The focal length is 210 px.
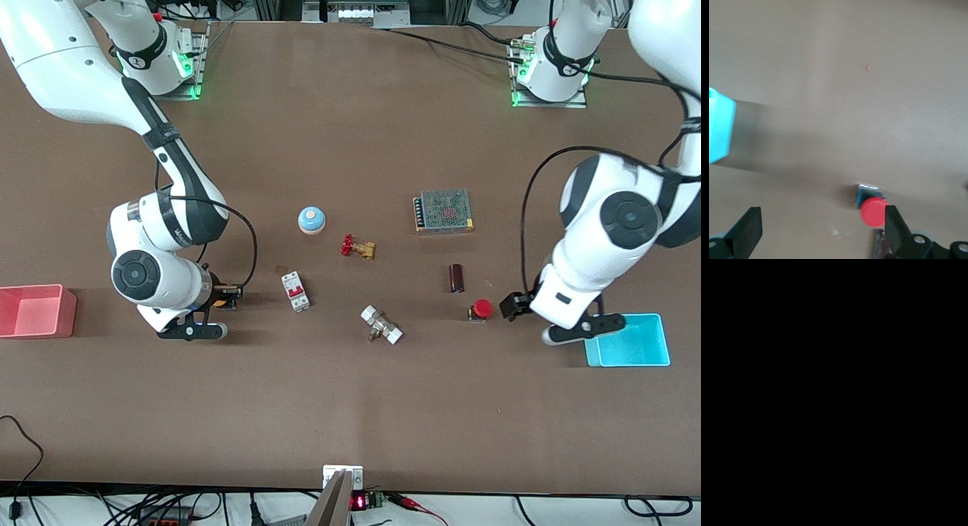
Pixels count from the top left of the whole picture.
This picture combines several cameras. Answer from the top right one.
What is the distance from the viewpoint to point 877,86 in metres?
0.342

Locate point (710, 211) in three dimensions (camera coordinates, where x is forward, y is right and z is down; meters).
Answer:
(0.340, -0.212, 0.135)

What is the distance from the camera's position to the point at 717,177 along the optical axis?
1.114 ft

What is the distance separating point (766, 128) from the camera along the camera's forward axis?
340mm

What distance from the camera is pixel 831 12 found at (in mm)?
339

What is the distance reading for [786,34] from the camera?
13.34 inches

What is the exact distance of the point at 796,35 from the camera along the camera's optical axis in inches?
13.35

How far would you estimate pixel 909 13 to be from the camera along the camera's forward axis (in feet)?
1.119

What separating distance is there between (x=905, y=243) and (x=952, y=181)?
29.0cm

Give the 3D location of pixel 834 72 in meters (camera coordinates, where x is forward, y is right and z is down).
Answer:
(0.340, -0.007, -0.093)

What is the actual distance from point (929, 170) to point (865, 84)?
0.176m

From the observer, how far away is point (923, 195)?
34.4 cm

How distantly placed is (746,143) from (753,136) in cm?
1.6

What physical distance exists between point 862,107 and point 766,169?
186mm

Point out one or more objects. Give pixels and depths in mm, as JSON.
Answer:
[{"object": "red button", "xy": [873, 211], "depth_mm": 265}]
